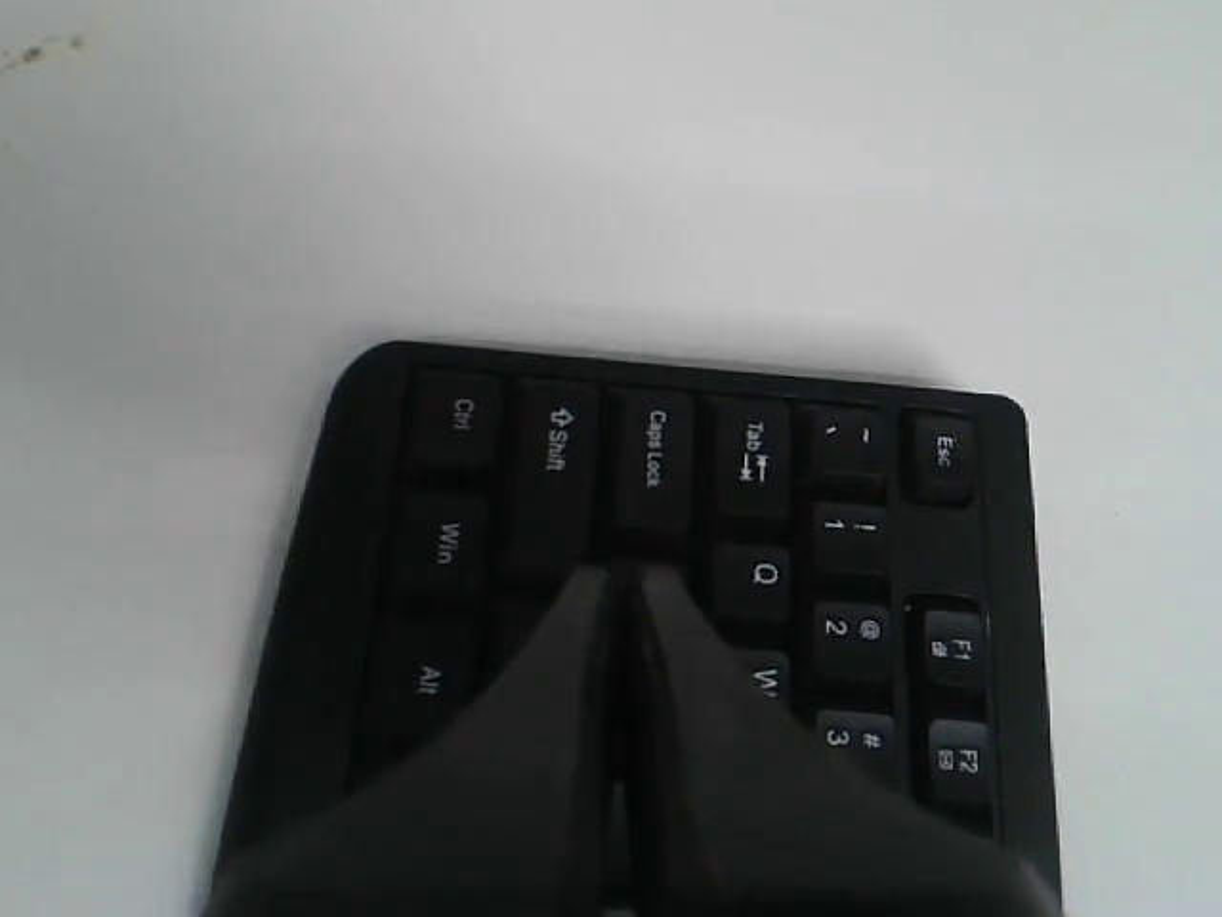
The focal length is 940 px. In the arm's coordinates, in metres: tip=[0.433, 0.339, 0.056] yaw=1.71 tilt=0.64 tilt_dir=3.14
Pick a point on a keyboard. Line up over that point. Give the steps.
Keyboard: at (846, 524)
Spot straight below the gripper: (573, 684)
Offset right in the image ≈ 0.050 m
Offset up in the image ≈ 0.029 m
Image right, in the arm's axes = (cos(yaw), sin(yaw)) = (cos(1.71), sin(1.71)) = (-0.139, 0.990)
Image up, in the arm's axes = (-sin(yaw), cos(yaw)) = (-0.990, -0.139)
Move = offset right × image right + offset up × image up = 0.050 × (-0.139, 0.990) + 0.029 × (-0.990, -0.139) = (-0.036, 0.045) m
New position = tip + move = (0.433, 0.339) + (-0.036, 0.045) = (0.397, 0.384) m
Length of the move = √((-0.036)² + 0.045²) = 0.058 m
Lined up before moving (within 0.02 m)? 0.058 ≥ 0.02, so no
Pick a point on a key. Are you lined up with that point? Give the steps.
Key: at (554, 472)
Spot straight below the gripper: (573, 684)
Offset right in the image ≈ -0.007 m
Offset up in the image ≈ 0.038 m
Image right, in the arm's axes = (cos(yaw), sin(yaw)) = (cos(1.71), sin(1.71)) = (-0.139, 0.990)
Image up, in the arm's axes = (-sin(yaw), cos(yaw)) = (-0.990, -0.139)
Move = offset right × image right + offset up × image up = -0.007 × (-0.139, 0.990) + 0.038 × (-0.990, -0.139) = (-0.037, -0.012) m
New position = tip + move = (0.433, 0.339) + (-0.037, -0.012) = (0.396, 0.327) m
Length of the move = √((-0.037)² + (-0.012)²) = 0.039 m
Lined up (within 0.02 m)? 0.039 ≥ 0.02, so no
